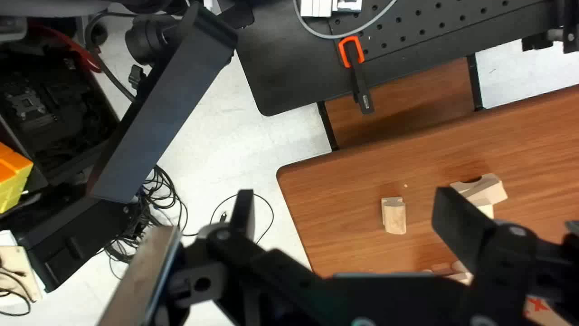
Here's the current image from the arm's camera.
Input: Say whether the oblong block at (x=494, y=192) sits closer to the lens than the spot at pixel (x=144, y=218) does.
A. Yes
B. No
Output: A
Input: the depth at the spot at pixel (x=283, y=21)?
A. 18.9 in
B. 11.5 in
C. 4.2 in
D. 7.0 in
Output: A
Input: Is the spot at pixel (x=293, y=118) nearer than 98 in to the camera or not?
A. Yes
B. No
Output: A
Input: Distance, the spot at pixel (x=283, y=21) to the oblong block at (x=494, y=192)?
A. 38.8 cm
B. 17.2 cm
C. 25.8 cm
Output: A
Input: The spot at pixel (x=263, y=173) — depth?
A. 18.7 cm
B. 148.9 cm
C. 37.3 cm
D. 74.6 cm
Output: B
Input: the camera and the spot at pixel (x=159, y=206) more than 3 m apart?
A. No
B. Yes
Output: A
